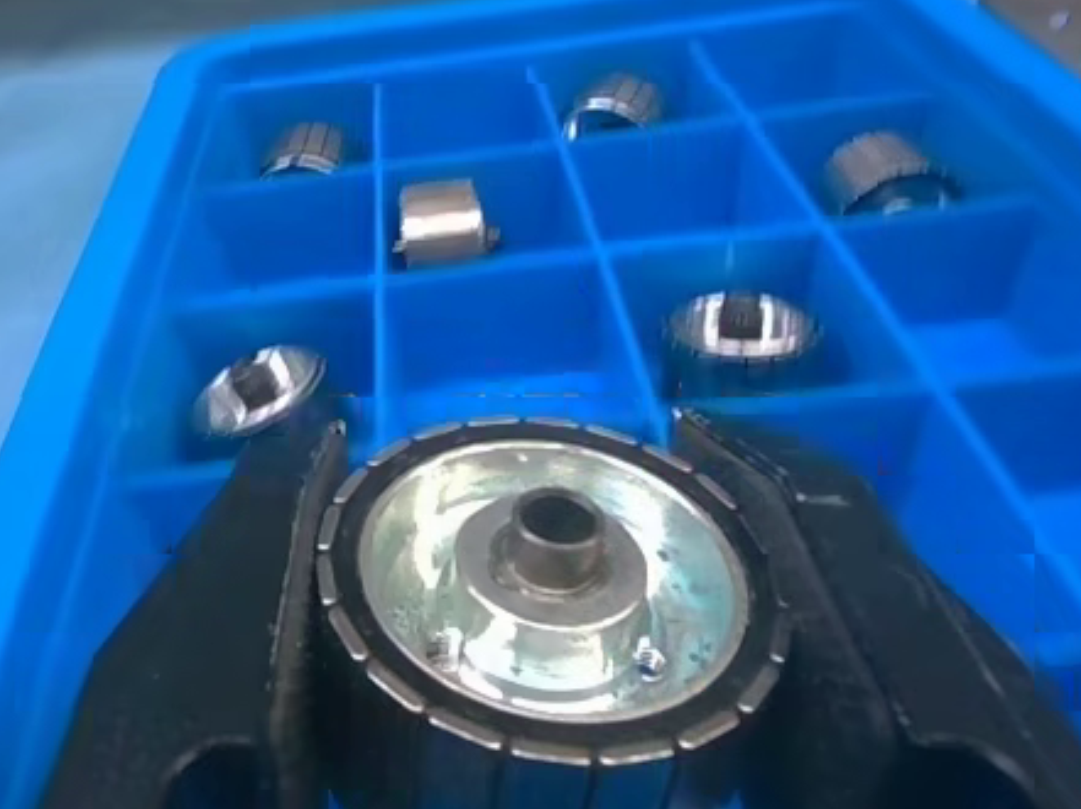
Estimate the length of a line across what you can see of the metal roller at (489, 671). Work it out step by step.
Real size ≈ 3.1 cm
Edge pixels: (322, 671), (778, 671)
Size in the image = 778 − 322 = 456 px
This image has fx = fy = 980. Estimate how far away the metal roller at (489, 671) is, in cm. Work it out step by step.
Depth = focal length × real size ÷ size in the image = 980 × 3.1 ÷ 456 = 6.7 cm
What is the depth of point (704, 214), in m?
0.27
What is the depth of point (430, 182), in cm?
26.7
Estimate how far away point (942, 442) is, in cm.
17.0
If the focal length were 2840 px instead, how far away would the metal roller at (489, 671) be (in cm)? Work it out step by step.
Depth = focal length × real size ÷ size in the image = 2840 × 3.1 ÷ 456 = 19.3 cm
